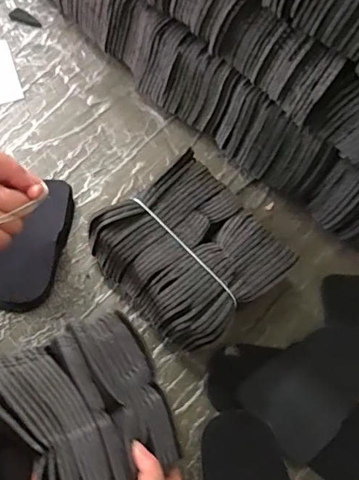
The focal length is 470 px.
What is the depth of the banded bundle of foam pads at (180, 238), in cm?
46.6
